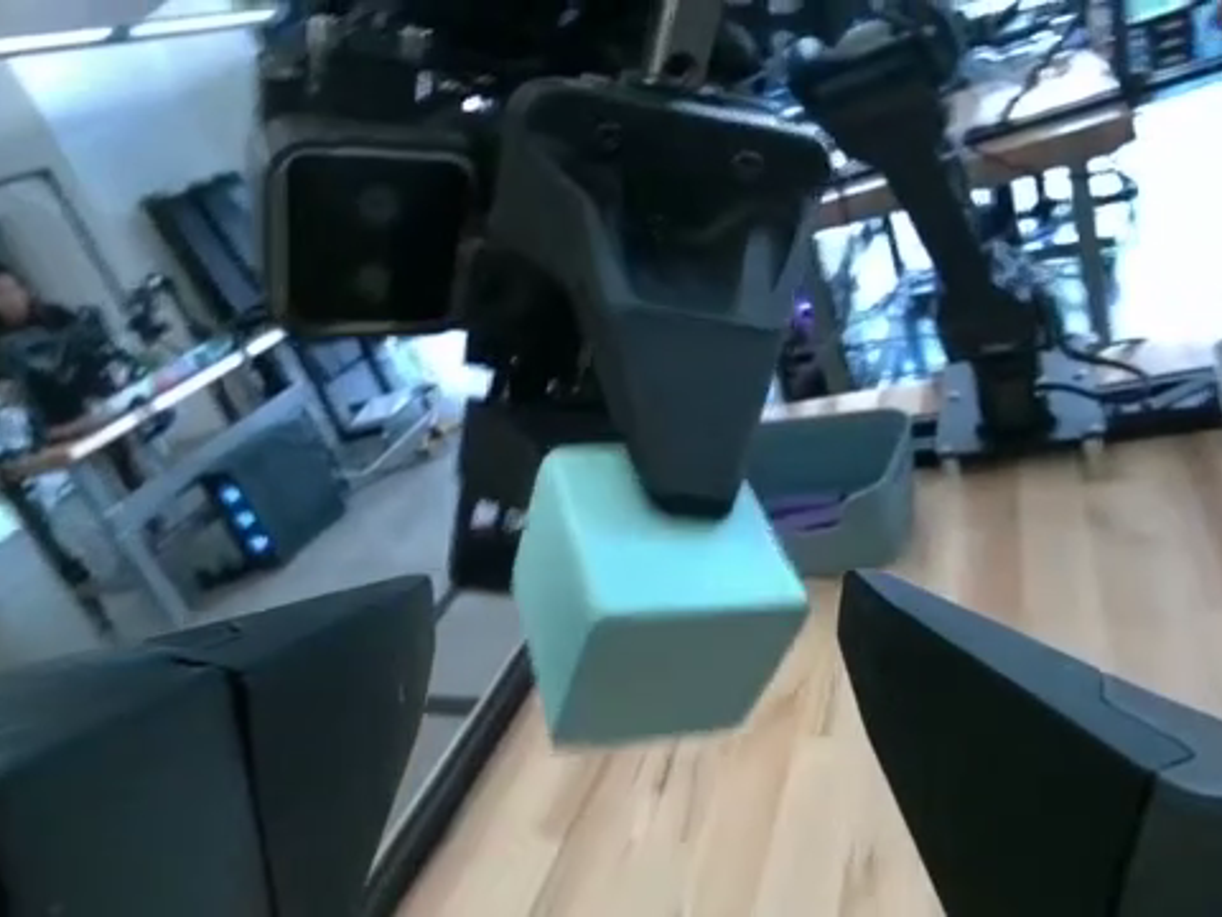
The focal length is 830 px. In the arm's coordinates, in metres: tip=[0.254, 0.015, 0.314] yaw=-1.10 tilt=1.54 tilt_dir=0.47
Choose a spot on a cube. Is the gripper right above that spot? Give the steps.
Cube: pixel (655, 599)
Spot straight below the gripper: (634, 610)
Offset right in the picture ≈ 0.004 m
Offset up in the picture ≈ 0.000 m
Picture right, in the arm's axes = (cos(yaw), sin(yaw)) = (cos(-1.10), sin(-1.10)) = (0.454, -0.891)
Picture up, in the arm's axes = (-sin(yaw), cos(yaw)) = (0.891, 0.454)
Move = offset right * picture right + offset up * picture up = 0.004 * (0.454, -0.891) + 0.000 * (0.891, 0.454) = (0.002, -0.004) m
Goal = tip + move = (0.254, 0.015) + (0.002, -0.004) = (0.256, 0.011) m
Length of the move = sqrt(0.002^2 + (-0.004)^2) = 0.004 m
Lined up (within 0.02 m)? 0.004 < 0.02, so yes
